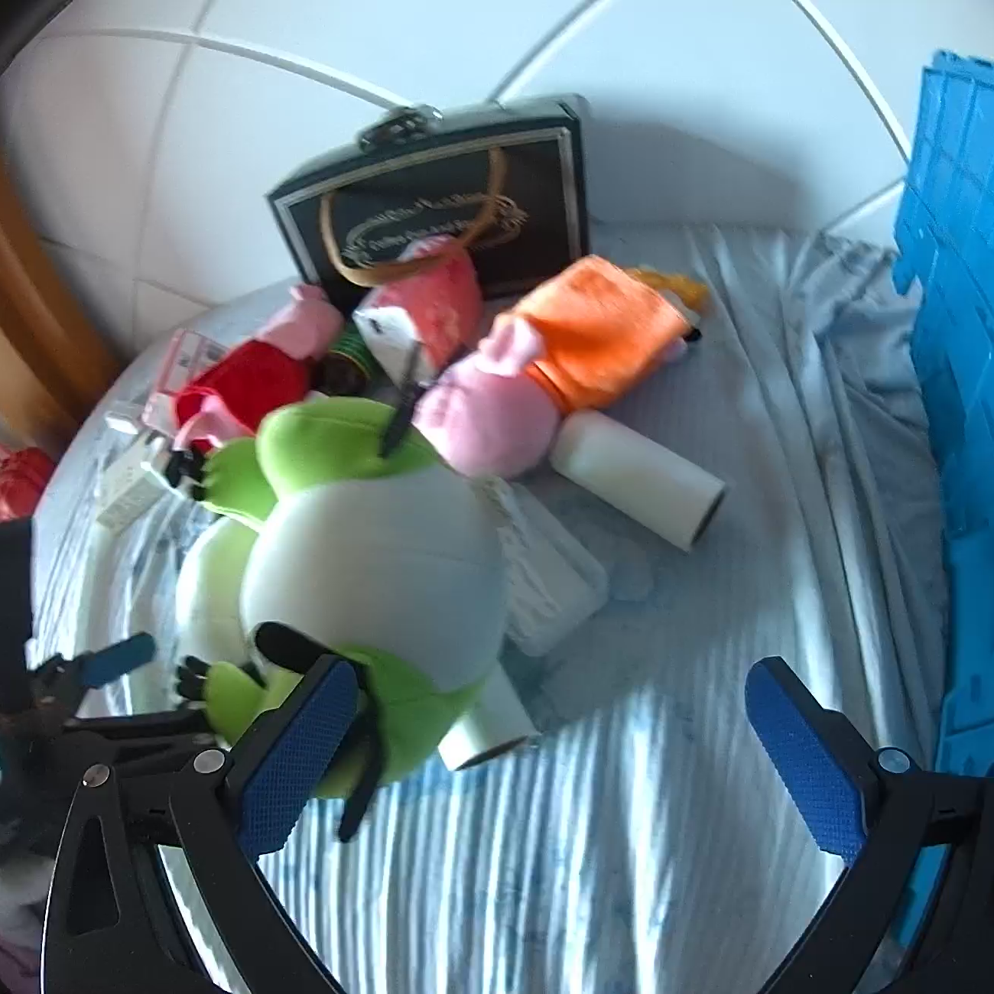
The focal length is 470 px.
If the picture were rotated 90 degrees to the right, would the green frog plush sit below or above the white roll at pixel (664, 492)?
above
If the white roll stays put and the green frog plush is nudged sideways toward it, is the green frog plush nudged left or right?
right
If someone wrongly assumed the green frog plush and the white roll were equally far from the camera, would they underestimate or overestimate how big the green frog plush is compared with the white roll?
overestimate
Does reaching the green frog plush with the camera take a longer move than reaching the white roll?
no
